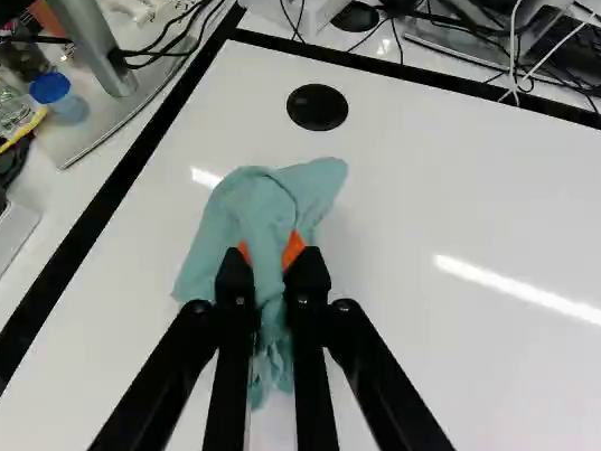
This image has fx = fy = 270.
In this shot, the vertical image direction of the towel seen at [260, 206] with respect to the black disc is down.
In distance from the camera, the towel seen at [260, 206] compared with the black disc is closer.
